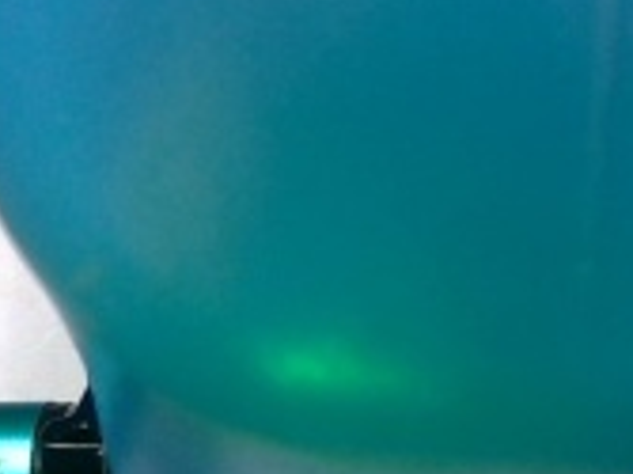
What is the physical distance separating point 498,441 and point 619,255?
0.047 ft

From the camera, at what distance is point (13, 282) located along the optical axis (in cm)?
28.3

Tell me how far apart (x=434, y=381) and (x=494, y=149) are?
15mm

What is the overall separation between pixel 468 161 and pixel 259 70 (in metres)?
0.014

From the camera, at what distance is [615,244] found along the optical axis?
0.054 meters

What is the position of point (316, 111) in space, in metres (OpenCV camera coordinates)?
(0.000, -0.008, 0.051)

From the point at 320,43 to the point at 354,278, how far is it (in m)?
0.014

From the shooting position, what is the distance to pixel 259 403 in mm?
53

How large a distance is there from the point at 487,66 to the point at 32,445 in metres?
0.056

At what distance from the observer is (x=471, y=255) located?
53 mm

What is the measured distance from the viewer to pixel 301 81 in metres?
0.051

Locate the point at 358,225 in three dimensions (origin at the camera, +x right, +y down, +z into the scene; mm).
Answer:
(3, -1, 52)

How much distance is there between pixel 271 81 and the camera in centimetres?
5.1

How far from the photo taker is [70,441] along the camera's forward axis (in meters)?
0.079

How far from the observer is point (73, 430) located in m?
0.081

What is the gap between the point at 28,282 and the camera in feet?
0.928

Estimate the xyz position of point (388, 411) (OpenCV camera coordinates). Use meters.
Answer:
(0.005, 0.011, 0.053)
